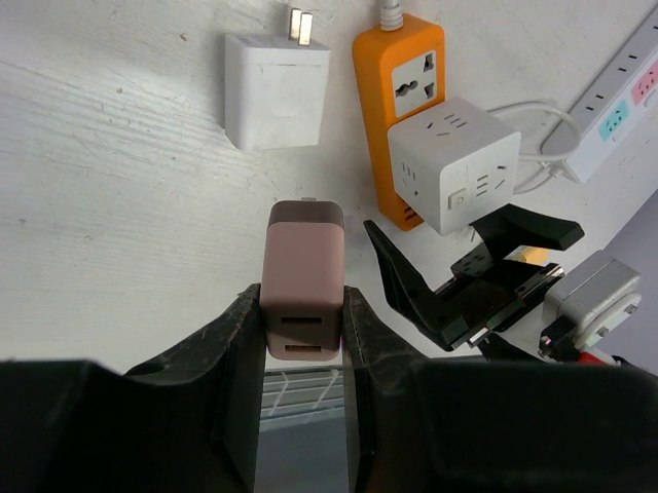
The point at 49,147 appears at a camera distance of 21.0 cm.
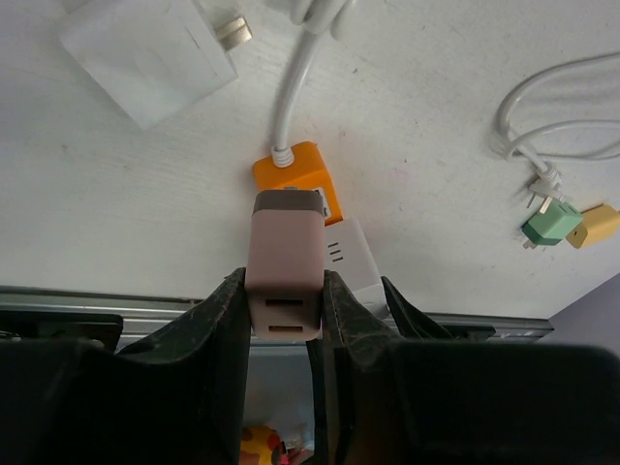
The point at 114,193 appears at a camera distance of 25.1 cm.
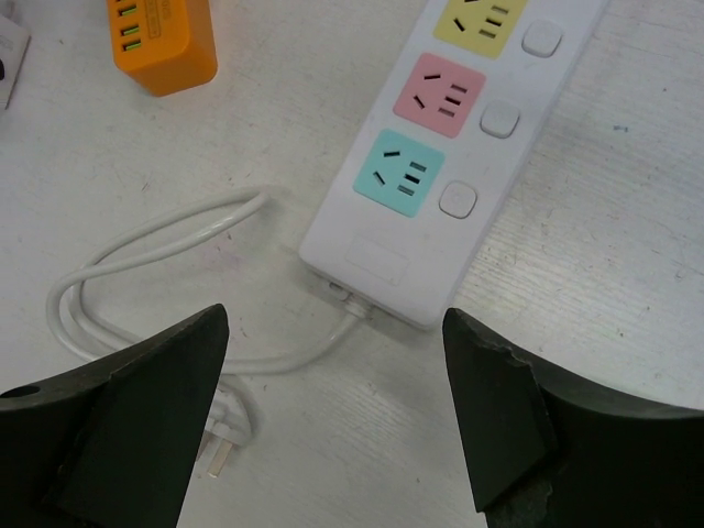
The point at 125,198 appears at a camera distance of 27.2 cm.
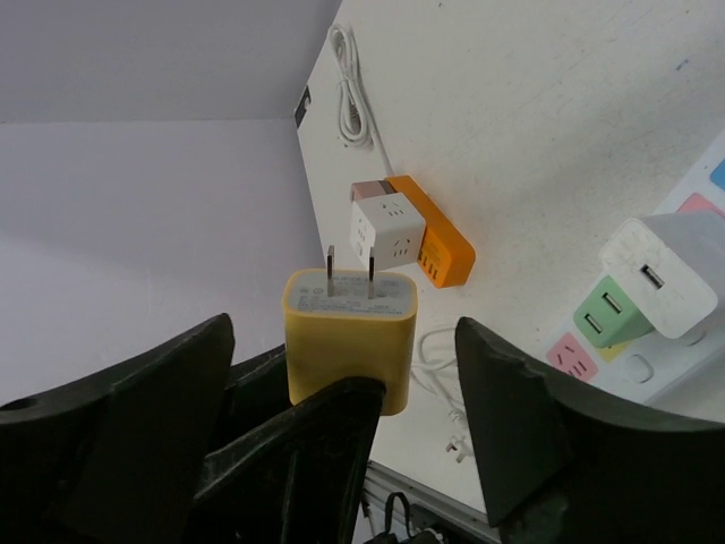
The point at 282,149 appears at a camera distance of 94.6 cm.
